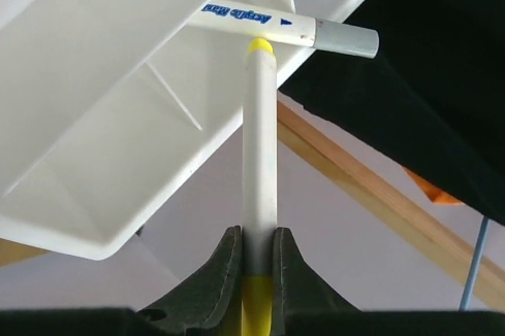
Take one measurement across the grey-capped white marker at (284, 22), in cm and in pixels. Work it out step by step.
Actual size: about 1.2 cm
Endpoints: (281, 42), (287, 12)
Apparent size = sqrt((287 - 281)^2 + (42 - 12)^2) = 31 px
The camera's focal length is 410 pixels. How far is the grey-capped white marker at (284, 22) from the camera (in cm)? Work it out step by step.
Depth = focal length * actual size / apparent size = 410 * 1.2 / 31 = 15.9 cm
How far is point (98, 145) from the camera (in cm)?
18.2
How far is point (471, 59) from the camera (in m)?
0.21
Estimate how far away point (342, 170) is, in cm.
36.4
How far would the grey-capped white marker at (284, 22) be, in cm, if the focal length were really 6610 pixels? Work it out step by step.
Depth = focal length * actual size / apparent size = 6610 * 1.2 / 31 = 255.9 cm
